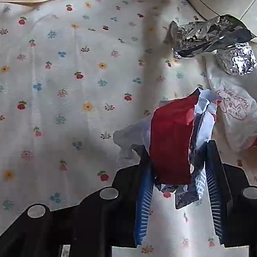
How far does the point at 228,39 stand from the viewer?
218mm

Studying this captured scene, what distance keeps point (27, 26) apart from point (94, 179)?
0.150 m

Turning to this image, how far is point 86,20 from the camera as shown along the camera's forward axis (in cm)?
23.5

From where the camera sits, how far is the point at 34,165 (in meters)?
0.158

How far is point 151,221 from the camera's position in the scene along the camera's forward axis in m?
0.157

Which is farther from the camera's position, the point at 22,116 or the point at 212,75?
the point at 212,75

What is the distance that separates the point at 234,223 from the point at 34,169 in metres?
0.130

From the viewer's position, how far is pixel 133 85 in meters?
0.216

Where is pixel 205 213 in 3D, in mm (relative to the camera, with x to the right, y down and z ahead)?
(57, 69, 177)

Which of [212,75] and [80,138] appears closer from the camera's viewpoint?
[80,138]

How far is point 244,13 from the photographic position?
0.875 feet

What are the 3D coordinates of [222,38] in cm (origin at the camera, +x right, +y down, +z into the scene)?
(9.4, -9.0, 21.9)

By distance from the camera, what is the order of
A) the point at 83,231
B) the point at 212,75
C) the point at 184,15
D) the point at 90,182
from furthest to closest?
the point at 184,15, the point at 212,75, the point at 90,182, the point at 83,231

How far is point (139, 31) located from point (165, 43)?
0.037 meters

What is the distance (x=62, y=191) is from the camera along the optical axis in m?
0.156

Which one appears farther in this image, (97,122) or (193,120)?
(97,122)

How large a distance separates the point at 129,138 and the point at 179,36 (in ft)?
0.558

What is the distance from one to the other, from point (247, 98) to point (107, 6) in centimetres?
19.3

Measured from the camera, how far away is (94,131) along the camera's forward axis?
184 millimetres

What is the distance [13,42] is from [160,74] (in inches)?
5.63

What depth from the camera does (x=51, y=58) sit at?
201 mm

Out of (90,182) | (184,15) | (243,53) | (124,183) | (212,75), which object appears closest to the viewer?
(124,183)

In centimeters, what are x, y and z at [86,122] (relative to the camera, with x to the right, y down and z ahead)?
(-3.3, -0.4, 18.5)
